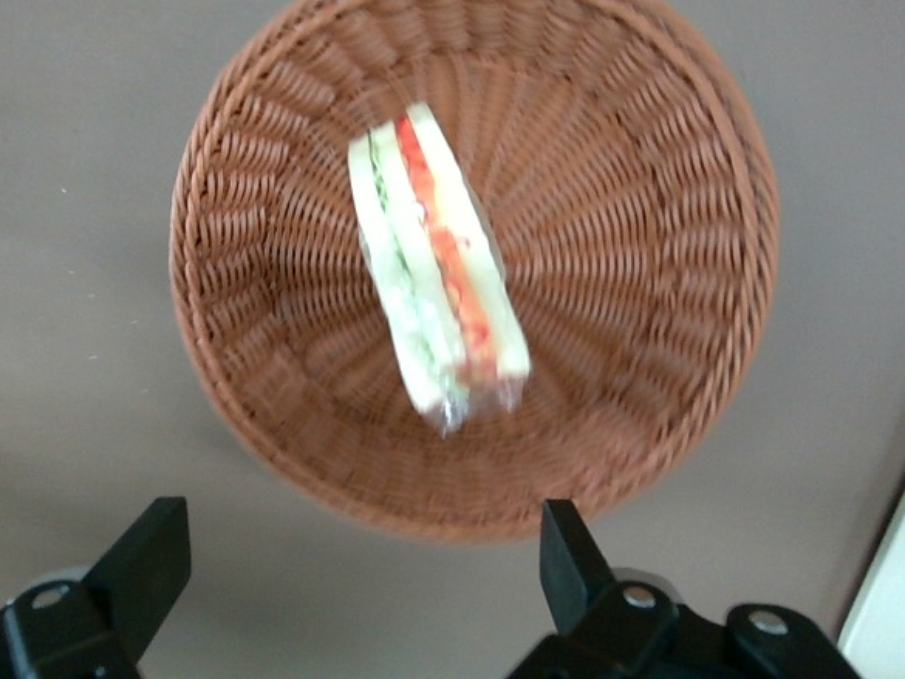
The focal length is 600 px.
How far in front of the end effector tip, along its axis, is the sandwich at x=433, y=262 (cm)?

Roughly 8.5 centimetres.

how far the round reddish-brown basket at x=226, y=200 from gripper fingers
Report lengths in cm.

Roughly 19.3 centimetres.

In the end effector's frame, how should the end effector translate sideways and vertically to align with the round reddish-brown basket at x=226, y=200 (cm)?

8.1 centimetres left, then 8.6 centimetres up.

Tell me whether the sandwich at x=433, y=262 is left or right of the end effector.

Right.

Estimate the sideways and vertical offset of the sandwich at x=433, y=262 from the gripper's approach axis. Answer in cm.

2.0 centimetres right, then 6.0 centimetres up.

